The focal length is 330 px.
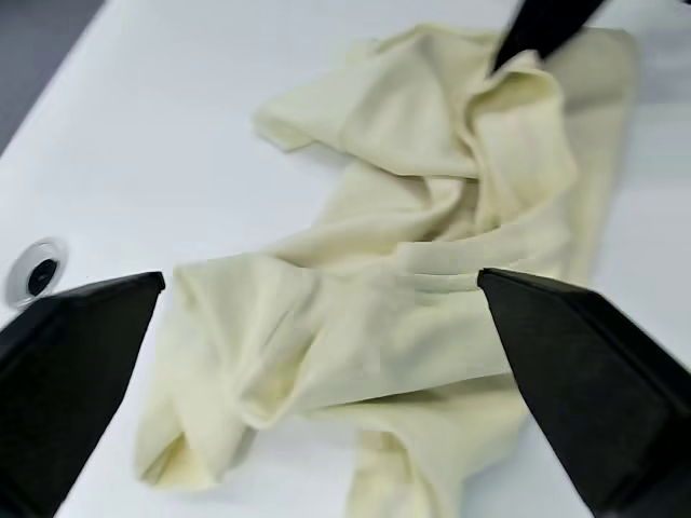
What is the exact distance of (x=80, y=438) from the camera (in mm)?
65

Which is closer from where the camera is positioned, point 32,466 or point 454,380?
point 32,466

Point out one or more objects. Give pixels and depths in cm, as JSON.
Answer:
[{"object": "cloth", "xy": [432, 216], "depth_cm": 17.1}]

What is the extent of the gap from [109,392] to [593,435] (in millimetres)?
100

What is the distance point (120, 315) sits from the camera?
0.079 meters

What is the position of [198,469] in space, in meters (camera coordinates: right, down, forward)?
(-0.080, 0.107, 0.179)

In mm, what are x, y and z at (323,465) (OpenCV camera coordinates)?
(-11, 97, 165)

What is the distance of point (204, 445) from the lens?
6.98 inches

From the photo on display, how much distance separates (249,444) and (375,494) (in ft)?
0.233

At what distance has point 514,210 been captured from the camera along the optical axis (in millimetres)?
178

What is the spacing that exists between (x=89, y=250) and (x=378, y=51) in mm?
293

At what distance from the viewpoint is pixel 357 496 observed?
155mm

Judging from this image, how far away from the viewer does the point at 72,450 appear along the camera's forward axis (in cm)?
6.3

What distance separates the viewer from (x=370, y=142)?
0.703 ft

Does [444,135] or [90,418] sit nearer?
[90,418]

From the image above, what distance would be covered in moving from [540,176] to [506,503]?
0.158 m

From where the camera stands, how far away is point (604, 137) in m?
0.191
